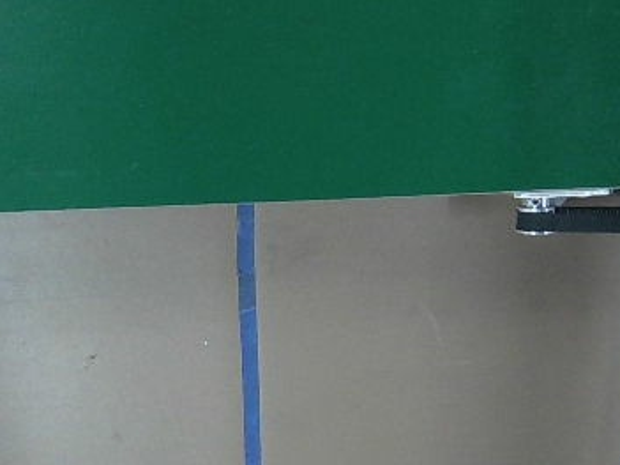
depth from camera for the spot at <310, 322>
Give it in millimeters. 488 mm
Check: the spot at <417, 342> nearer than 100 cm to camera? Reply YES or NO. YES
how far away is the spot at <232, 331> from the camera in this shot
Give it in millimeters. 485 mm
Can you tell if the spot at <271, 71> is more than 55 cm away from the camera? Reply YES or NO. NO
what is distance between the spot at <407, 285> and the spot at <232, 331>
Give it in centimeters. 11 cm
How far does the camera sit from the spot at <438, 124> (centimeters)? 40 cm
